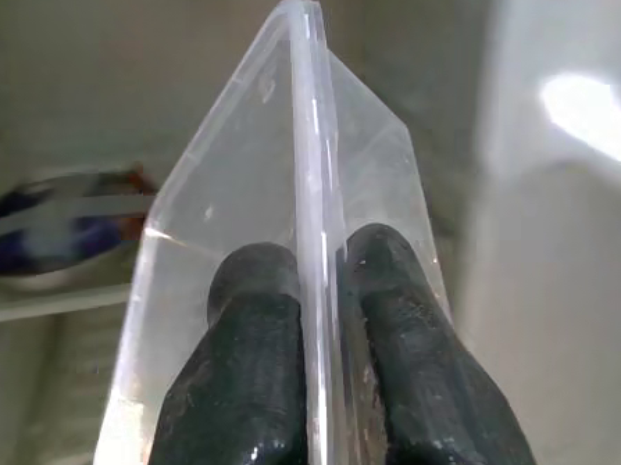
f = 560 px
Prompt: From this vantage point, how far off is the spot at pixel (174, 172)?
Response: It's 19.7 centimeters away.

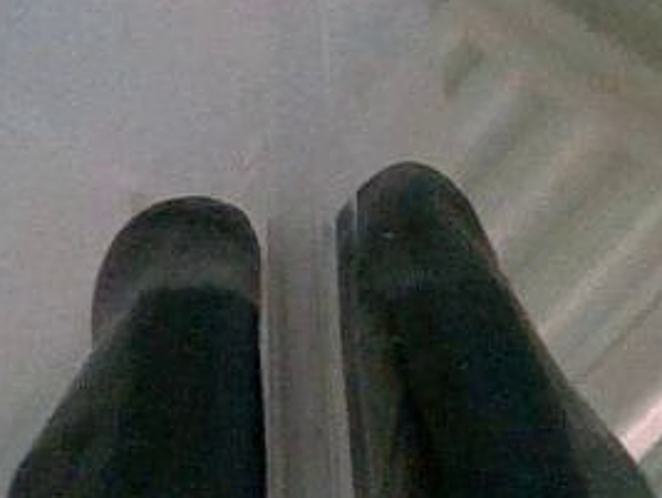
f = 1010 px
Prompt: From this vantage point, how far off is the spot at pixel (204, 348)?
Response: It's 7.2 centimeters away.

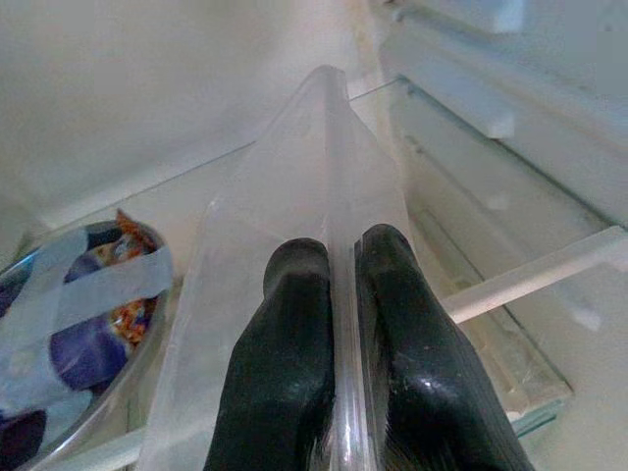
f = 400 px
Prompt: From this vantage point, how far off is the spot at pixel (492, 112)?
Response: It's 21.3 centimeters away.

